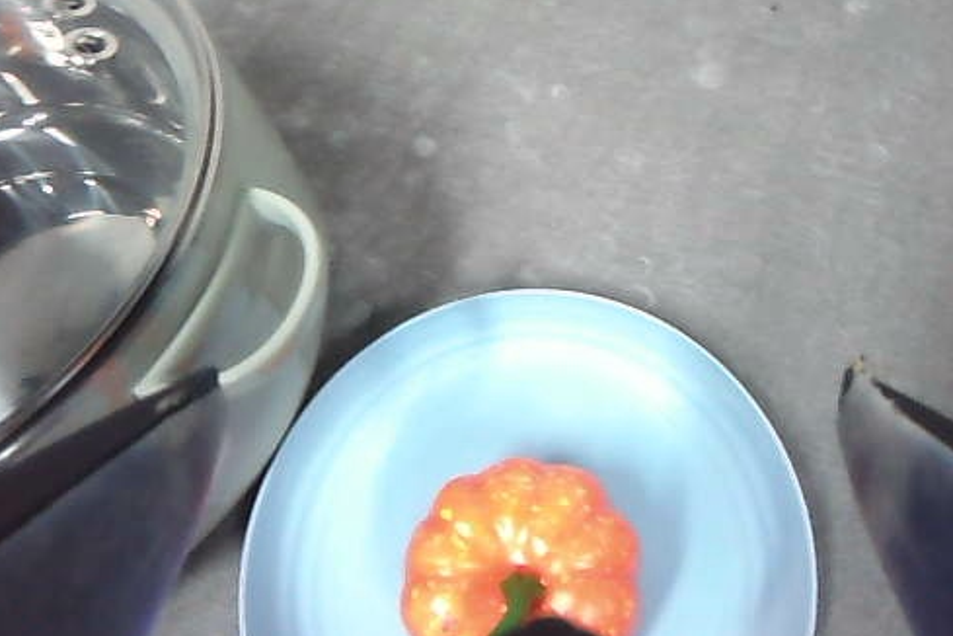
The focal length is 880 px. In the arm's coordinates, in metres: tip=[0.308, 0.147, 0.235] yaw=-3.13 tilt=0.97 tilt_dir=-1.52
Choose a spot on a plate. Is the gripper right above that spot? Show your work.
Plate: pixel (677, 402)
Spot straight below the gripper: (557, 612)
Offset right in the picture ~ 0.048 m
Offset up in the picture ~ 0.084 m
Picture right, in the arm's axes = (cos(yaw), sin(yaw)) = (cos(-3.13), sin(-3.13)) = (-1.000, -0.012)
Picture up, in the arm's axes = (-sin(yaw), cos(yaw)) = (0.012, -1.000)
Move = offset right * picture right + offset up * picture up = 0.048 * (-1.000, -0.012) + 0.084 * (0.012, -1.000) = (-0.047, -0.085) m
Goal = tip + move = (0.308, 0.147) + (-0.047, -0.085) = (0.261, 0.062) m
Length of the move = sqrt((-0.047)**2 + (-0.085)**2) = 0.097 m
Lined up (within 0.02 m)? 0.097 >= 0.02, so no
